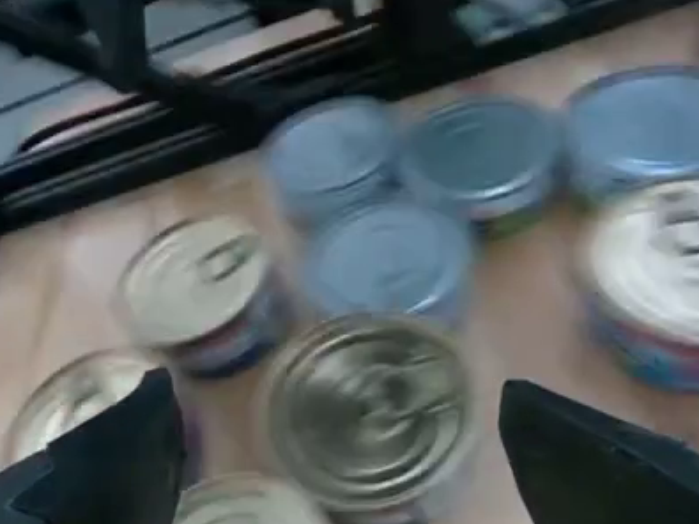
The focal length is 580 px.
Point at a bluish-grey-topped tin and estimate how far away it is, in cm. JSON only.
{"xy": [662, 123], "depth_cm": 27.8}
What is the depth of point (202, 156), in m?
0.42
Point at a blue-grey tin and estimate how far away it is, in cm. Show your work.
Location: (482, 149)
Edges: (421, 121), (552, 193)
Span in the image = √((552 - 421)² + (193 - 121)²) = 149 px
Real span ≈ 8.3 cm
Distance = focal length · real span / span in the image = 580 · 8.3 / 149 = 32.3 cm
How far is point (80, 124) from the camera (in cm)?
49.6
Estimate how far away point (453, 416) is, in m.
0.21
